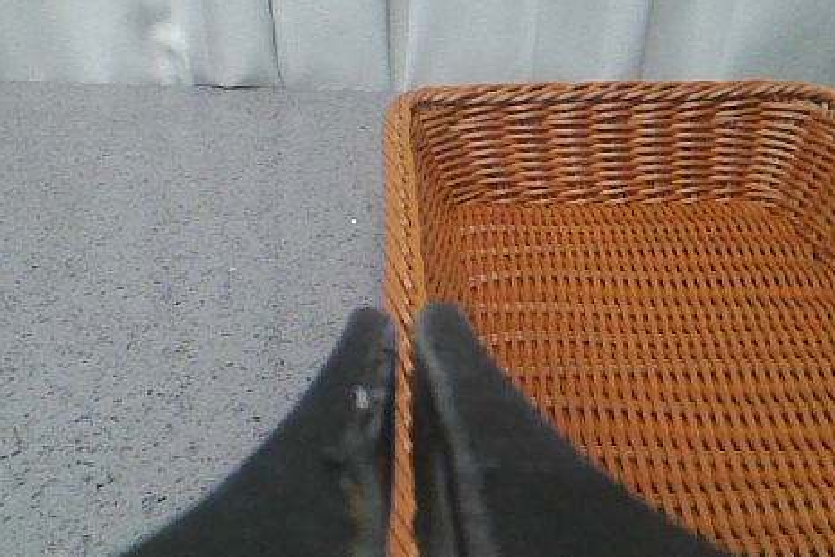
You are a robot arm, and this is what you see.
Question: Along the line the hand is pointing, how far ahead of the fingertips does the brown basket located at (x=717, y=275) lie?
Answer: 10.2 inches

Question: In the left-right direction, how far is the brown basket from the fingers?
Answer: 5.8 inches right

